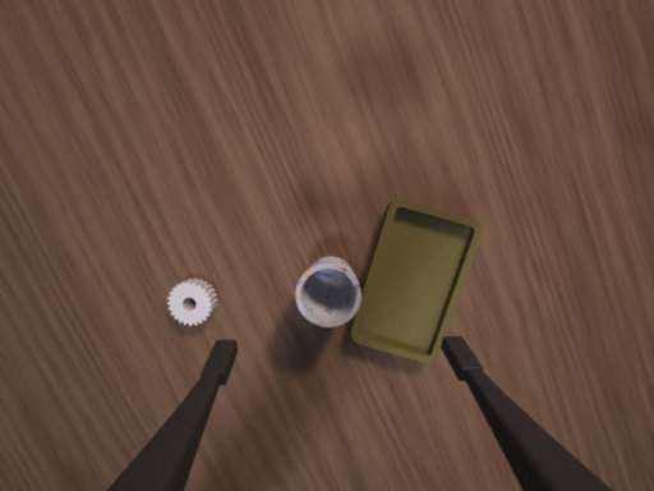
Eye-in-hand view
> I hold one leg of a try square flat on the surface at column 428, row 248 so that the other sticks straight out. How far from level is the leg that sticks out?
90 deg
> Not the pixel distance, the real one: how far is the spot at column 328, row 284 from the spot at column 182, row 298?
144 mm
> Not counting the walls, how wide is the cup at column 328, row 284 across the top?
44 mm
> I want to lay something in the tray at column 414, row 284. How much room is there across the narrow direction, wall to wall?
73 mm
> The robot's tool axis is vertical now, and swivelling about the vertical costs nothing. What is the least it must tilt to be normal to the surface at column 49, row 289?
0 deg
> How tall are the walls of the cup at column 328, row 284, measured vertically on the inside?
52 mm
